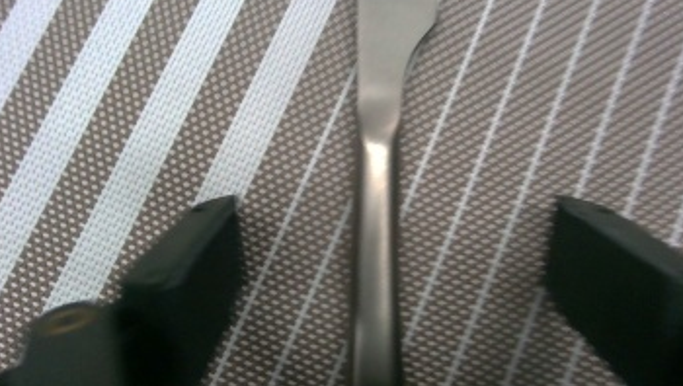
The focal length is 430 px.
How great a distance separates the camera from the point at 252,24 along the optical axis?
0.112 metres

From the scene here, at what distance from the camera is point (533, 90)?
0.351ft

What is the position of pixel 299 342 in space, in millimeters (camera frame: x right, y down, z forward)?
(-10, 36, 101)

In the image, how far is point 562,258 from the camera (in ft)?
0.269

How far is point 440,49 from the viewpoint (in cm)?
10.9

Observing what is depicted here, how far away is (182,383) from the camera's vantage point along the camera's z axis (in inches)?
2.45

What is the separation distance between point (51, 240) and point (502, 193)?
11.2cm

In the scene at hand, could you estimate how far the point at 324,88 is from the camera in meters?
0.109

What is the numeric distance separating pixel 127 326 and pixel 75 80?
8.0cm

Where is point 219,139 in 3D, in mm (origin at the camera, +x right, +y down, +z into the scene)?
(-31, -14, 108)

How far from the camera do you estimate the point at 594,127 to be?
0.345ft

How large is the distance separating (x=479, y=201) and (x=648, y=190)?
0.043 meters

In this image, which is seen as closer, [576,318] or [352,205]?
[576,318]

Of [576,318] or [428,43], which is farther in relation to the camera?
[428,43]

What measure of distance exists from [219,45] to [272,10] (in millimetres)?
17

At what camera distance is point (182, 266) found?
64mm
